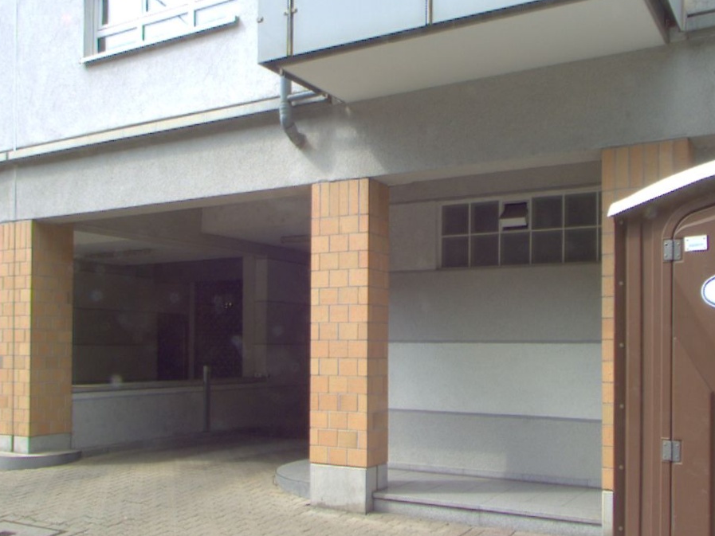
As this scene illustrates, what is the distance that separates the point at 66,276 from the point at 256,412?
421 cm

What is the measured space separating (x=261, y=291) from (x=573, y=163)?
7651 millimetres

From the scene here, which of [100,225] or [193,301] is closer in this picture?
[100,225]

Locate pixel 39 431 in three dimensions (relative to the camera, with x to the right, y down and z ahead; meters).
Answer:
(-3.71, 1.83, 9.00)

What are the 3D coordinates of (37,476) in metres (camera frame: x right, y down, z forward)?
(-3.47, 2.17, 8.33)

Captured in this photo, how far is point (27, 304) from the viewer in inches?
358

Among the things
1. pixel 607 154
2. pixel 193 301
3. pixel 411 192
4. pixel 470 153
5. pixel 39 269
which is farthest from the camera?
pixel 193 301

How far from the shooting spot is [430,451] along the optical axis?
7727 mm

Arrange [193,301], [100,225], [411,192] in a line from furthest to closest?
[193,301] > [100,225] > [411,192]

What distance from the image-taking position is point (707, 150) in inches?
238

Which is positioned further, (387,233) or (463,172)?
(387,233)

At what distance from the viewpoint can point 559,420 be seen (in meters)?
7.10

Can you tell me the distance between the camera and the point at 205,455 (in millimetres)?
9413

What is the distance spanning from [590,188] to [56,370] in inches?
251

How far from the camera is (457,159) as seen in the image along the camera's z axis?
6425mm

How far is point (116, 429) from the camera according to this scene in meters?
10.0

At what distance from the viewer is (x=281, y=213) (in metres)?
11.0

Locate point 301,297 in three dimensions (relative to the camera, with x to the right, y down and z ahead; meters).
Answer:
(-0.99, 0.51, 13.82)

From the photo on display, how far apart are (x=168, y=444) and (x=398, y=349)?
4.21m

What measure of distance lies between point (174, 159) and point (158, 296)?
31.0ft

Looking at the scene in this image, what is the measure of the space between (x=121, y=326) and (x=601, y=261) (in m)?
11.4

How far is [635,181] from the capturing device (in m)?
5.68

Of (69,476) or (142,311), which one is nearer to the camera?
(69,476)
